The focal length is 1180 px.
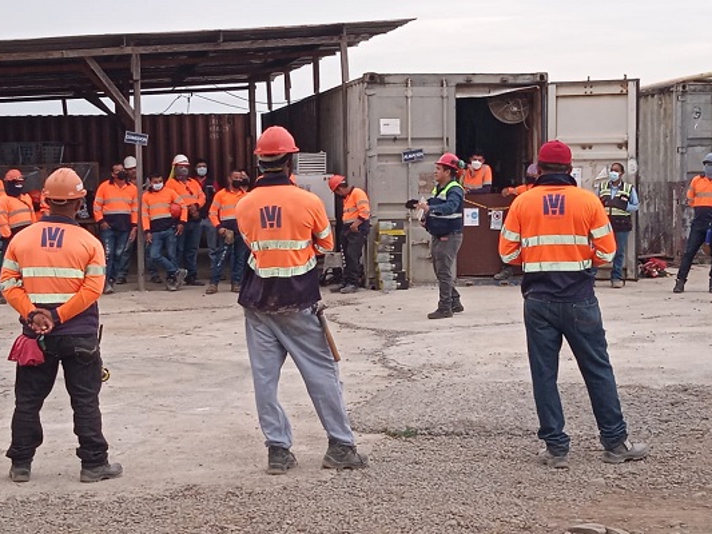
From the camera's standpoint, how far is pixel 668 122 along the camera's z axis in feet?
67.2

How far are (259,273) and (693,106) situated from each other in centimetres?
1506

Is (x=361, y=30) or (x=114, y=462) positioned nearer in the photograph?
(x=114, y=462)

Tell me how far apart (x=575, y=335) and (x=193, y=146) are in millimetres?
18114

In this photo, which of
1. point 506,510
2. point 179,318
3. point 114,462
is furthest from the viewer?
point 179,318

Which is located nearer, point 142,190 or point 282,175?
point 282,175

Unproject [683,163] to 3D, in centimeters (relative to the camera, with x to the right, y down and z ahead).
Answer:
(562, -178, 2029)

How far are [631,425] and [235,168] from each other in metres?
17.3

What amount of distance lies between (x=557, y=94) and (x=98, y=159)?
10431mm

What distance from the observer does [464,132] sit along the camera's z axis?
831 inches

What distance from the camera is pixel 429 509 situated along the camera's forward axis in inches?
237

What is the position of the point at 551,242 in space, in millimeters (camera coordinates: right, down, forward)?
(1156, -147, 7007)

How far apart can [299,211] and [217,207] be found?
35.8 ft

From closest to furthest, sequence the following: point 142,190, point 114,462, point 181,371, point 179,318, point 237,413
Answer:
point 114,462 → point 237,413 → point 181,371 → point 179,318 → point 142,190

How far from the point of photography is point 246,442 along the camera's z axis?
25.1 ft

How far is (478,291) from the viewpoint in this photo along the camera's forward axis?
16.7 metres

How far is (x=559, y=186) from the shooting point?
7.09 metres

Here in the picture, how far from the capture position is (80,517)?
6037mm

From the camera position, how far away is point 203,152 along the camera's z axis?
24.2 m

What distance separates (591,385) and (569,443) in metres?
0.45

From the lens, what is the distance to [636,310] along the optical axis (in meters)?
14.1

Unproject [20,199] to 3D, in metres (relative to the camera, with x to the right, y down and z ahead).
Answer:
(-4.51, -0.91, 15.93)

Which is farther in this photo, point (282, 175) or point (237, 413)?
point (237, 413)
